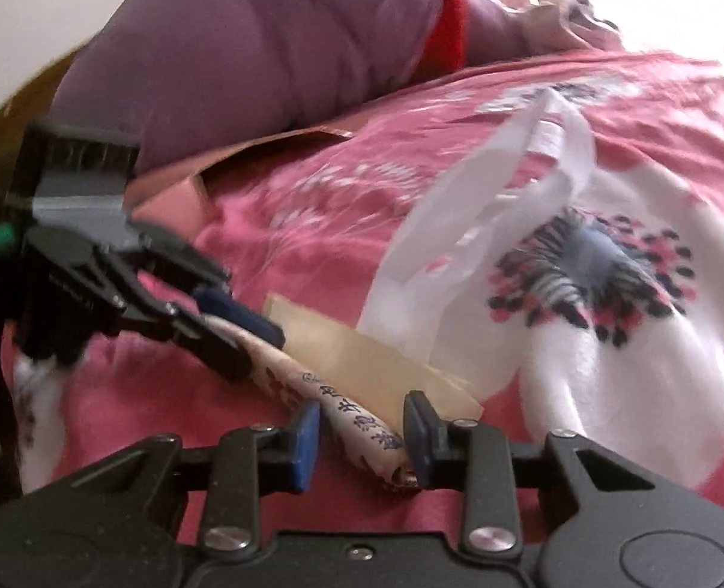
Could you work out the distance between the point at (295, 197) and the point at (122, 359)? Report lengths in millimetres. ~225 millimetres.
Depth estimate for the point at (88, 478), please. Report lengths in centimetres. ~6.5 centimetres.
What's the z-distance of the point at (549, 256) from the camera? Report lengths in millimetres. ~212 millimetres.
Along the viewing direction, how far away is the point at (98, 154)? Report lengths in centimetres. ~24.2 centimetres.
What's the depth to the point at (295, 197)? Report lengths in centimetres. ~42.0 centimetres.
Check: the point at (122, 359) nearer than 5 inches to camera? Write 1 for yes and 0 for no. 0
